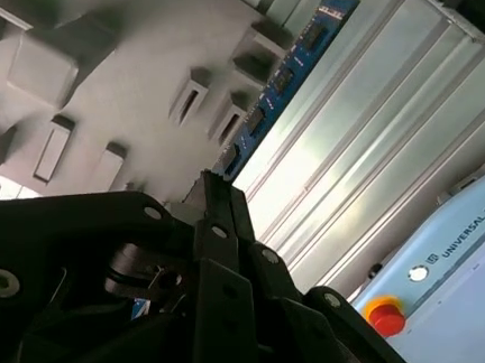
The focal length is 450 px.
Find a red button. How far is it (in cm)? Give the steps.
Position in the image: (386, 317)
Edge pixels: (377, 307), (397, 332)
Apparent span = √((397 - 377)² + (332 - 307)²) = 32 px
True span ≈ 2.9 cm
Depth = focal length × true span / apparent span = 450 × 2.9 / 32 = 40.8 cm
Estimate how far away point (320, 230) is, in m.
0.413
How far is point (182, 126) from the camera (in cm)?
35.5
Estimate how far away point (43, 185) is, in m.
0.386
